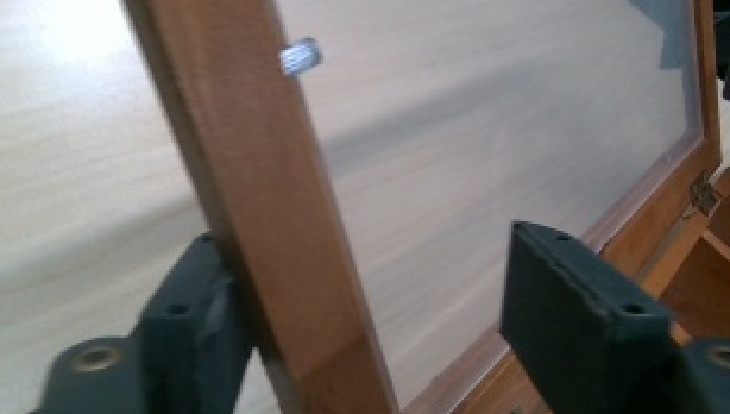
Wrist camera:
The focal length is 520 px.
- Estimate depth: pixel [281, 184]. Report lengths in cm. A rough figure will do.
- about 7 cm
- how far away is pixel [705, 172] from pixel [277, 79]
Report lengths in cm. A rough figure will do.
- about 24 cm
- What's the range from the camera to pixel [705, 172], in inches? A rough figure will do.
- about 10 in
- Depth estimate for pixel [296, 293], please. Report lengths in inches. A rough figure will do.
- about 3 in
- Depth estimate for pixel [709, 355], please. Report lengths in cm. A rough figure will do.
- about 7 cm
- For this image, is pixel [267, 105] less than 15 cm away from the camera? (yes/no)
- yes
